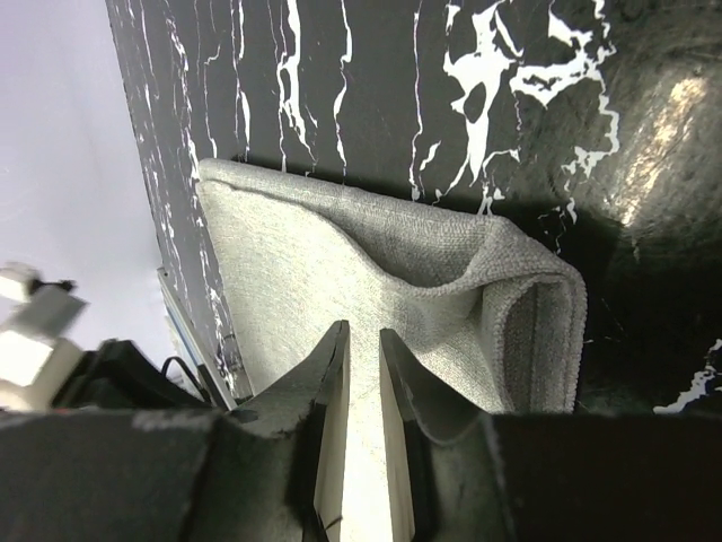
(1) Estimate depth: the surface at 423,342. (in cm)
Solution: About 15.4 centimeters from the camera.
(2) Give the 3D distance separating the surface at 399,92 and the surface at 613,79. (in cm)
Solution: Best guess: 6.4 centimeters.
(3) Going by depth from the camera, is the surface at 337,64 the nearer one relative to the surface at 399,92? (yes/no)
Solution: No
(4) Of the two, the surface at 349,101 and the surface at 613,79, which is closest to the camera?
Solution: I'd say the surface at 613,79.
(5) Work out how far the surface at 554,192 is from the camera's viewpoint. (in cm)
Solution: It's about 10.2 centimeters away.
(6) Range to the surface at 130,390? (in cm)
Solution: 29.0 centimeters, roughly.
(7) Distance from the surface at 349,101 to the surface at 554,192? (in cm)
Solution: Around 8.5 centimeters, point to point.
